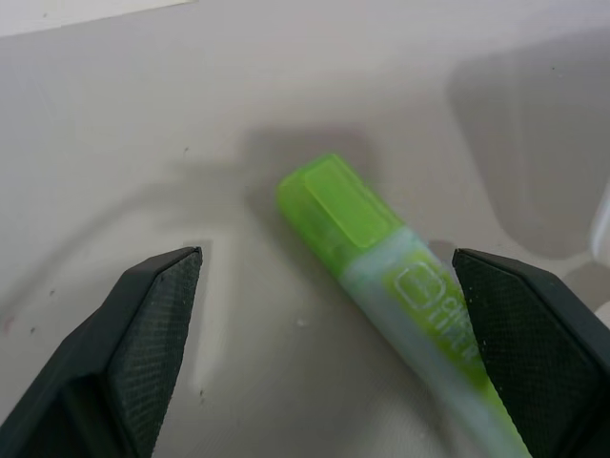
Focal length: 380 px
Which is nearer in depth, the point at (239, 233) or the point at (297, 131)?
The closer one is the point at (239, 233).
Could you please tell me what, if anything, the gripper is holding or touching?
Nothing clearly held
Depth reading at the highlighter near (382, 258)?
About 97 mm from the camera.
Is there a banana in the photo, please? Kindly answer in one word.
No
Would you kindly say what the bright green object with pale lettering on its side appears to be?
It appears to be a chunky highlighter pen.
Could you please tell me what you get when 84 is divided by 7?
84 divided by 7 is 12.
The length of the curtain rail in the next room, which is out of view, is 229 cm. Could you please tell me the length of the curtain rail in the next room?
229 cm
